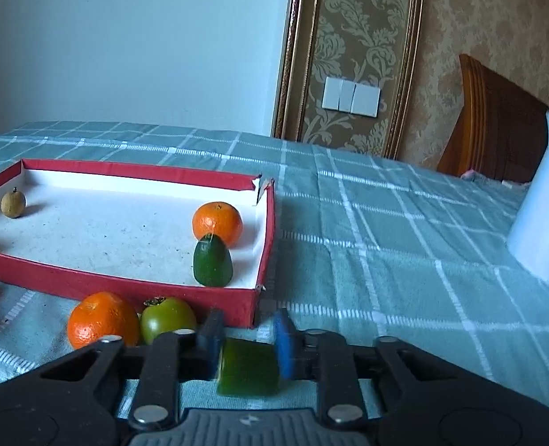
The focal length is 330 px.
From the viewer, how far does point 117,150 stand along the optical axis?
1.634ft

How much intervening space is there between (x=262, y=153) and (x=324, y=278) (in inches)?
13.29

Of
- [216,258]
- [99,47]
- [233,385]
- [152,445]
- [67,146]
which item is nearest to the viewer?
[152,445]

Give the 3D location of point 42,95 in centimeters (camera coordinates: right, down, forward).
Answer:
(-66.4, -38.6, 74.1)

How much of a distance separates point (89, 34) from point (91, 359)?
3.149 feet

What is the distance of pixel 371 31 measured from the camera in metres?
0.795

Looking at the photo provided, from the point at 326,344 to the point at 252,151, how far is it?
512 mm

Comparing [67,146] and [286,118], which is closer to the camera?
[67,146]

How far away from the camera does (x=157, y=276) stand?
0.814 ft

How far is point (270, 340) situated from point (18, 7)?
1.091 meters

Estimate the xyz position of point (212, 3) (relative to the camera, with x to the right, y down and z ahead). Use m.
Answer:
(-0.156, -0.597, 0.745)

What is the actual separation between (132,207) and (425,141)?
103.3 centimetres

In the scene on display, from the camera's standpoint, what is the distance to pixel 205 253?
0.236 metres

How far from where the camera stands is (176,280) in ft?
0.813

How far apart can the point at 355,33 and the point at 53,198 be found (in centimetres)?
83.4

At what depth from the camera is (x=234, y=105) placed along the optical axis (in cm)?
89.7

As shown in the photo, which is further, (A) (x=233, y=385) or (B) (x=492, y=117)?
(B) (x=492, y=117)

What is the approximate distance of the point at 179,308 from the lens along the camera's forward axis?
7.14 inches

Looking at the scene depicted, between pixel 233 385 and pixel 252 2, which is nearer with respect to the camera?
pixel 233 385

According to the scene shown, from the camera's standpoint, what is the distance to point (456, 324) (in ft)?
0.815

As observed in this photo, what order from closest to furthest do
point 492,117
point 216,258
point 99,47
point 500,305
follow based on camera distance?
point 216,258 → point 500,305 → point 99,47 → point 492,117

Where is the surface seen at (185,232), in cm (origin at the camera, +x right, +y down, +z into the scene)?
(-8.4, 0.9, 30.7)

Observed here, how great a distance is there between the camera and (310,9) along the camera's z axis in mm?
730
